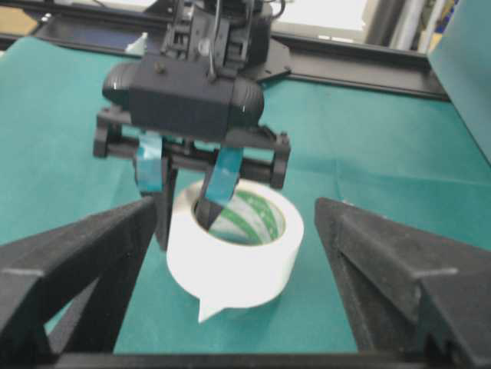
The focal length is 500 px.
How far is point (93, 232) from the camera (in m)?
0.109
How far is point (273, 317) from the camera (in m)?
0.411
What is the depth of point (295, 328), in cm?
40.5
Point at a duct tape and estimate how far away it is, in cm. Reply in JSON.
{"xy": [234, 257], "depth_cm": 33.7}
